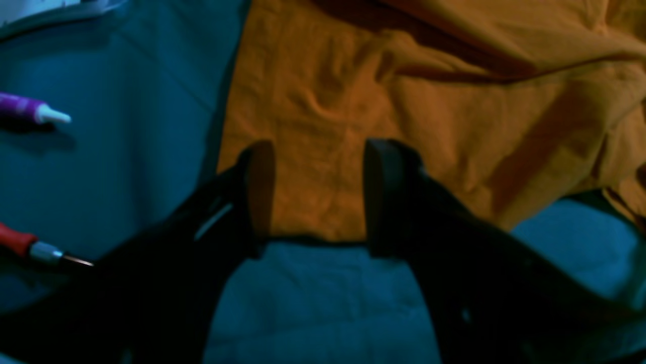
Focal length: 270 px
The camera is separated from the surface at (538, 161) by 9.4in.
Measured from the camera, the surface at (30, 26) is 7.2in away.
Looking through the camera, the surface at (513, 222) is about 9.1in away.
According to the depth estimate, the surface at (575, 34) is 10.3in from the camera.
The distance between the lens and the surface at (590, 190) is 10.5in.
